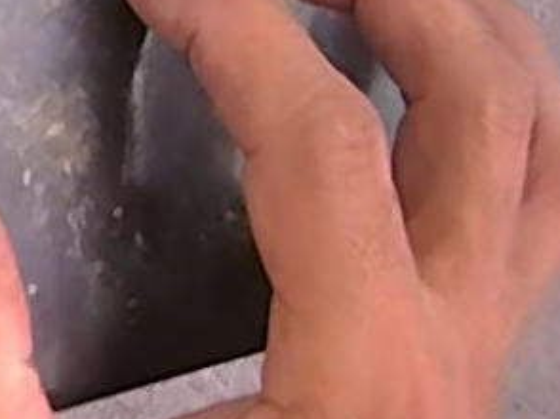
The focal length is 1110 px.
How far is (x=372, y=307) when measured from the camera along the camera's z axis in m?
0.171

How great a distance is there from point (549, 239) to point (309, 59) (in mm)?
67

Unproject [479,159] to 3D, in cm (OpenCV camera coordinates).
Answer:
(3.3, -0.8, 18.5)

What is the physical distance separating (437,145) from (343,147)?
0.99 inches

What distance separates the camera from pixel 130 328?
204 millimetres

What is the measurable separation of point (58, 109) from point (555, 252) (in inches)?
3.78

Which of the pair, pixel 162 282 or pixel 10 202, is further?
pixel 162 282

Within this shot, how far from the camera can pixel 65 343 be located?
0.196 meters

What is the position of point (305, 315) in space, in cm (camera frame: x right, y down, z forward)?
(0.4, 1.6, 17.1)

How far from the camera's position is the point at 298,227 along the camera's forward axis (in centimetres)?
16.9

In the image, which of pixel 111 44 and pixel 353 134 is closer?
pixel 353 134

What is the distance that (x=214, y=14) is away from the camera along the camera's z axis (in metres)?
0.172

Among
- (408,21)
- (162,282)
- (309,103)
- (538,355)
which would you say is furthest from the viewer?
(538,355)

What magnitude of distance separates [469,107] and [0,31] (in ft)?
0.255

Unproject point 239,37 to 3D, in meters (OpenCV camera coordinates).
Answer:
(-0.006, -0.027, 0.171)

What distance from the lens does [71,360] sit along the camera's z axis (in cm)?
19.8

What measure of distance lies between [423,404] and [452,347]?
15 millimetres

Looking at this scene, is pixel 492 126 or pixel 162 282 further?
pixel 162 282

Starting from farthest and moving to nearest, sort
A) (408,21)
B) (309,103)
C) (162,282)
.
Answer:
1. (162,282)
2. (408,21)
3. (309,103)

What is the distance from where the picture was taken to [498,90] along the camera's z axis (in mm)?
184

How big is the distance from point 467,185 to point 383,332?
3.1cm

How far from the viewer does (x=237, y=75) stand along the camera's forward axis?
6.70 inches

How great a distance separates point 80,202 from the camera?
0.193m
